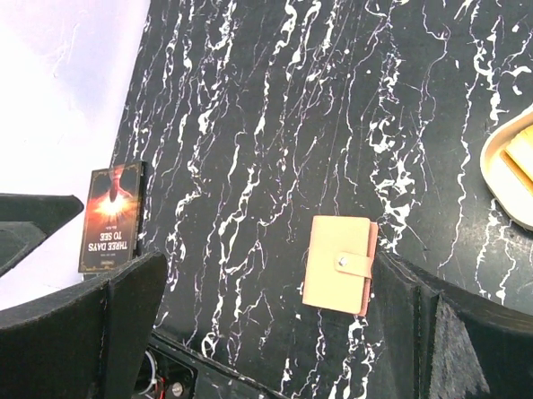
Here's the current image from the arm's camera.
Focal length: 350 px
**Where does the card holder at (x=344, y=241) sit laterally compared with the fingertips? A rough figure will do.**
About 7 centimeters right, I think.

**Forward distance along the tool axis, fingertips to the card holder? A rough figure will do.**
15 centimeters in the pointing direction.

